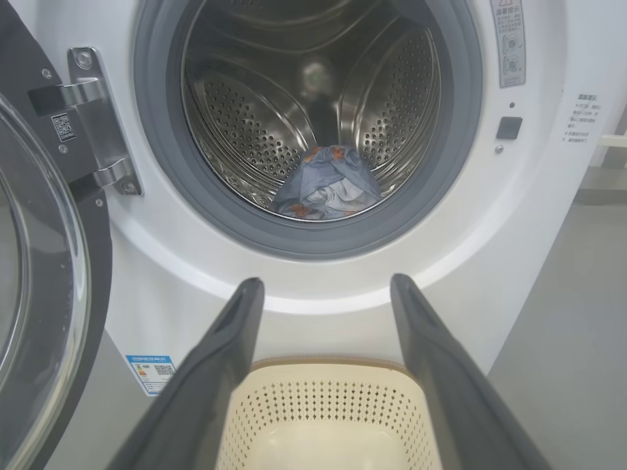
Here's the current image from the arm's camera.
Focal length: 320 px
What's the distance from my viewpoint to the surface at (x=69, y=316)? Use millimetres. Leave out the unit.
200

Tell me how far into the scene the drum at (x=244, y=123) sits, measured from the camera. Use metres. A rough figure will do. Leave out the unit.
0.61

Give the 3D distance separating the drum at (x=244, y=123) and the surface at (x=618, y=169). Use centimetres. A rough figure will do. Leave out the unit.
158

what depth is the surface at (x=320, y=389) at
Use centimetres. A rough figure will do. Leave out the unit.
47

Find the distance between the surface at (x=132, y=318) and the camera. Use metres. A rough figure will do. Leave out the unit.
0.42

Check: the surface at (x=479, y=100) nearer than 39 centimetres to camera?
yes

